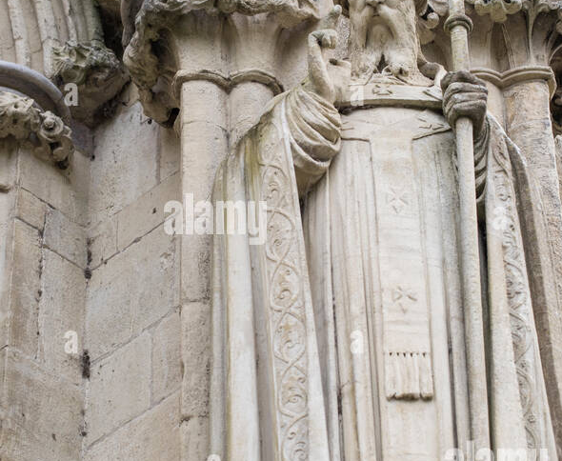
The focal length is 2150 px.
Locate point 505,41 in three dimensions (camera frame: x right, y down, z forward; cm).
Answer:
(79, -67, 762)

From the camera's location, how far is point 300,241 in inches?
254

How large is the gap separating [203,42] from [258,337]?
1541 mm

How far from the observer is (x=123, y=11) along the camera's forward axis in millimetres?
7839

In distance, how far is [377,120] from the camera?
676 cm

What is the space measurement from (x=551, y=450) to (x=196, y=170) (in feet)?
5.53

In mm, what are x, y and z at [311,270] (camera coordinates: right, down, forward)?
(91, 123, 6524)

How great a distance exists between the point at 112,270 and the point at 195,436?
4.18 ft

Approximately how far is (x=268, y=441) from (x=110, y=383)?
4.59ft

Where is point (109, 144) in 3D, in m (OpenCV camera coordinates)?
(-0.65, -0.33, 8.16)

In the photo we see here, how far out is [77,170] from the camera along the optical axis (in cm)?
809

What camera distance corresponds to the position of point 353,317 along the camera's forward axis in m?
6.30

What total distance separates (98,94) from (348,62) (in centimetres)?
146

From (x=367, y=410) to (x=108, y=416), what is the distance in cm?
149

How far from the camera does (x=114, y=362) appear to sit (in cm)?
747

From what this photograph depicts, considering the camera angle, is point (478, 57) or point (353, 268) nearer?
point (353, 268)

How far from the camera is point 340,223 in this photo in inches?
258

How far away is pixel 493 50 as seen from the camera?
7627 millimetres

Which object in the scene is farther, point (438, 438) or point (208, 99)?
point (208, 99)

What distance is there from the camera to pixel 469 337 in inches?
246

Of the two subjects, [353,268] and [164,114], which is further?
[164,114]
